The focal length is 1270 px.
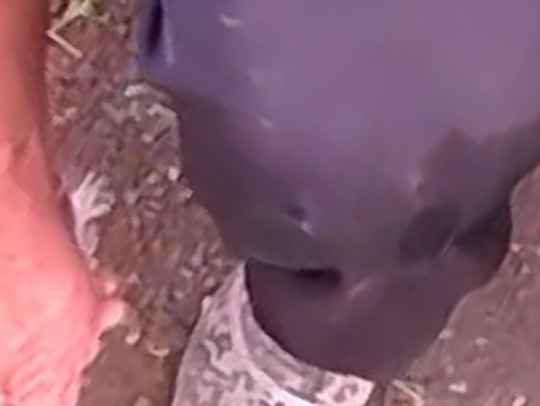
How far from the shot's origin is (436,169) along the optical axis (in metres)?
0.279

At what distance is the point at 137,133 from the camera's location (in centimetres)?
77.1

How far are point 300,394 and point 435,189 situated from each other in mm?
400

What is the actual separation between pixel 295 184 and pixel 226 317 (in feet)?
1.358

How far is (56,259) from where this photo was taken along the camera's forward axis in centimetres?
53.7

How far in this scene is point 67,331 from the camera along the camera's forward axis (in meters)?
0.551

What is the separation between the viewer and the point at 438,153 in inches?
10.89

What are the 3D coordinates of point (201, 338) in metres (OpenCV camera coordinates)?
(-0.036, 0.073, 0.693)

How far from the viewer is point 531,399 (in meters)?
0.707

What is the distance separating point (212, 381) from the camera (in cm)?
68.1

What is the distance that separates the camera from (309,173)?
281 millimetres

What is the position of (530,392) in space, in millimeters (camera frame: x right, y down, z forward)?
(145, 105, 708)

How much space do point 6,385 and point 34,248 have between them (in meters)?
0.066

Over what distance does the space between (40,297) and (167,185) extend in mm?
229

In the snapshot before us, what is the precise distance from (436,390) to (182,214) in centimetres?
18.0

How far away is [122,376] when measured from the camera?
2.364 feet

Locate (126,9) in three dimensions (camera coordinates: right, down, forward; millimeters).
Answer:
(-90, -121, 791)
